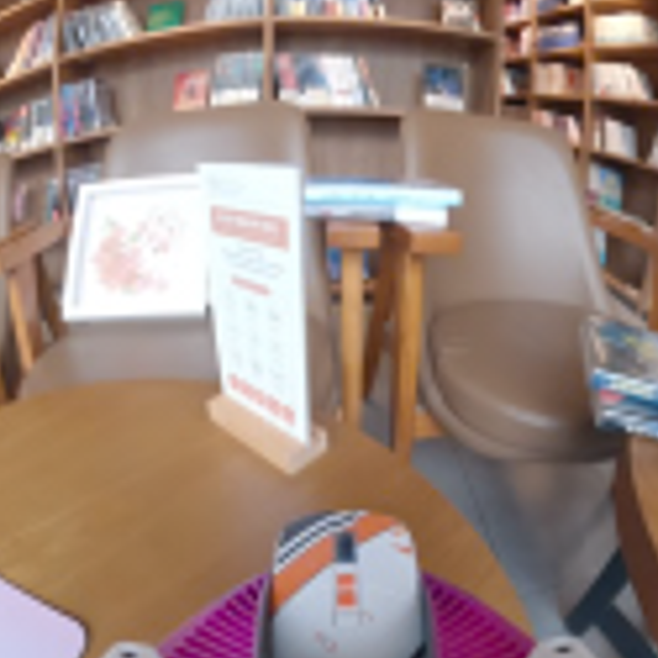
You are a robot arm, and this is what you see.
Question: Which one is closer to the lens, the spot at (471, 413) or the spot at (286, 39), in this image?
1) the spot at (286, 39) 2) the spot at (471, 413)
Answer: 2) the spot at (471, 413)

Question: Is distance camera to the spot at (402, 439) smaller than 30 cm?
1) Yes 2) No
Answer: 2) No

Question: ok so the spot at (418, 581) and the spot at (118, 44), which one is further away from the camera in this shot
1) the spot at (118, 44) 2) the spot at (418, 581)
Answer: 1) the spot at (118, 44)

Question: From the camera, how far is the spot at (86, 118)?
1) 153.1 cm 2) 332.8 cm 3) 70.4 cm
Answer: 1) 153.1 cm

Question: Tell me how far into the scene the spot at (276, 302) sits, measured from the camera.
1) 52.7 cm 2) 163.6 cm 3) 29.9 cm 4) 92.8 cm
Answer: 3) 29.9 cm

